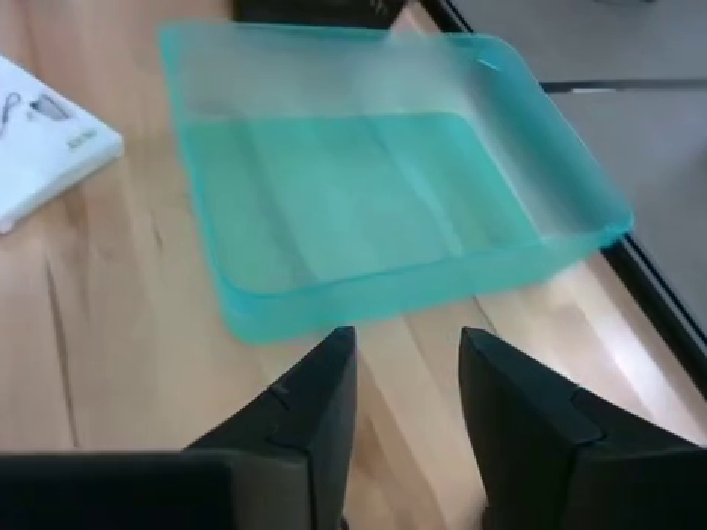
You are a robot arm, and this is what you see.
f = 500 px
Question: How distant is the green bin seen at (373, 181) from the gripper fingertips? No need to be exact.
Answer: I'd put it at 0.25 m.

